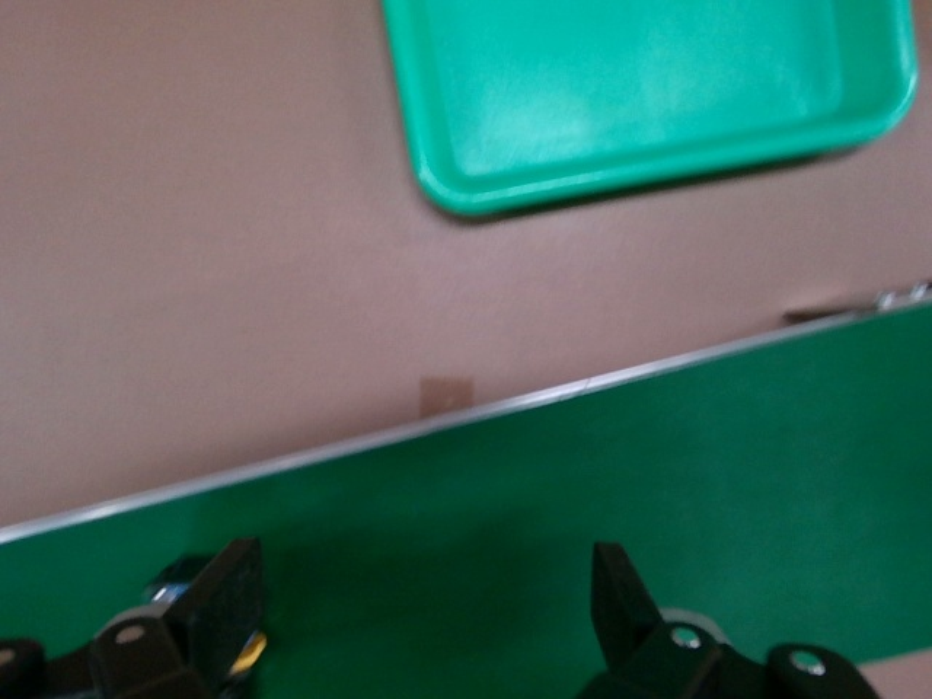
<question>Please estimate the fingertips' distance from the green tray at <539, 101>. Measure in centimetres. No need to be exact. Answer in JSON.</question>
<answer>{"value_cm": 24}</answer>
